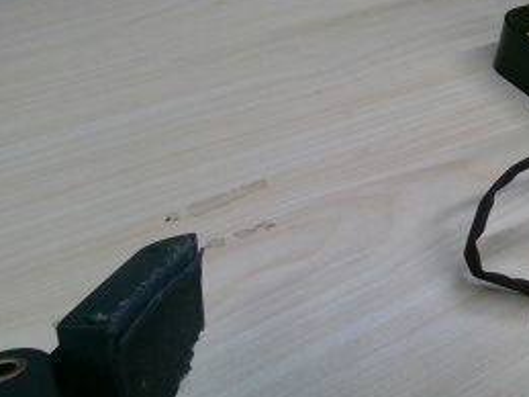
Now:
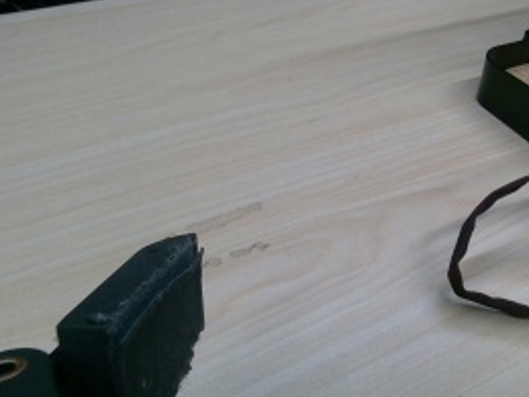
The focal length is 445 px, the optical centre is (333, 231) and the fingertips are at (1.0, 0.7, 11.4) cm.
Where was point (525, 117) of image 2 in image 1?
out of view
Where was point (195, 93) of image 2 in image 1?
[195, 65]
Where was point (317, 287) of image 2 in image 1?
[326, 268]
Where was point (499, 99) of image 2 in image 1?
[518, 65]
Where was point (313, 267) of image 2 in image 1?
[321, 247]
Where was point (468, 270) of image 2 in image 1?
[486, 249]
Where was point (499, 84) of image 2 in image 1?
[518, 50]
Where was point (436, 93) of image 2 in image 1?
[450, 60]
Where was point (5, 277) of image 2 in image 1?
[2, 260]
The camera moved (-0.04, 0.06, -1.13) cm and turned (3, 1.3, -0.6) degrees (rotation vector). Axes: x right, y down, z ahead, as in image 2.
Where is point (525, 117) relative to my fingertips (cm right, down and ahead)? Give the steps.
Same point in image 1: out of view, so can't triangulate
Depth by eye ≈ 26.5 cm
Right of the camera ≈ 11.6 cm
Down from the camera ≈ -6.8 cm
Offset = (right, down, depth) − fingertips = (11.6, -6.8, 26.5) − (1.0, 0.7, 11.4) = (10.6, -7.5, 15.1) cm
Between the fingers? no
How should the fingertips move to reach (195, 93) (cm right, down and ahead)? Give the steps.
Same point in image 1: (195, 65)
Lens distortion: small
With the camera's turn undone = (195, 65) rotated by (-3, -1.3, 0.6) degrees = (188, 89)
Disparity in x = 188 − 195 = -7 px, too small to triangulate
Depth by eye ≈ 30.1 cm
Right of the camera = (x − centre x) × depth ÷ focal length = (195 − 333) × 30.1 ÷ 445 = -9.3 cm
Down from the camera = (y − centre y) × depth ÷ focal length = (93 − 231) × 30.1 ÷ 445 = -9.3 cm
Offset = (right, down, depth) − fingertips = (-9.3, -9.3, 30.1) − (1.0, 0.7, 11.4) = (-10.3, -10.0, 18.7) cm
Between the fingers? no
